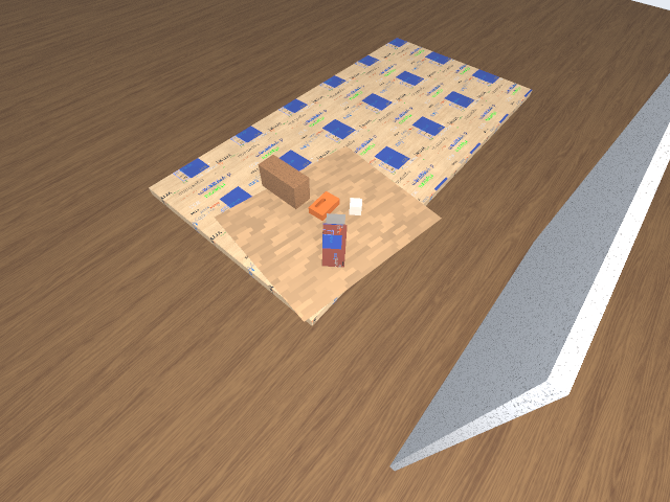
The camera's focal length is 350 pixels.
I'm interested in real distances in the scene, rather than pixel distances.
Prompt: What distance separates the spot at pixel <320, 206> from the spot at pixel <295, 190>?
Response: 7.6 cm

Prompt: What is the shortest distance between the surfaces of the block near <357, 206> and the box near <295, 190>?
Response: 10.7 cm

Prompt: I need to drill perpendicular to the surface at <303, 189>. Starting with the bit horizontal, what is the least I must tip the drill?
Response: 1 degree

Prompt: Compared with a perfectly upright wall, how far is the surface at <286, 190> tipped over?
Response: 1 degree

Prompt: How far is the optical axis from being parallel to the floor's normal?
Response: 35 degrees

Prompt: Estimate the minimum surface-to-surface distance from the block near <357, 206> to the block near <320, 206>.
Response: 2.7 cm

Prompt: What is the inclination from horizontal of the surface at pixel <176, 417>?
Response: 0 degrees

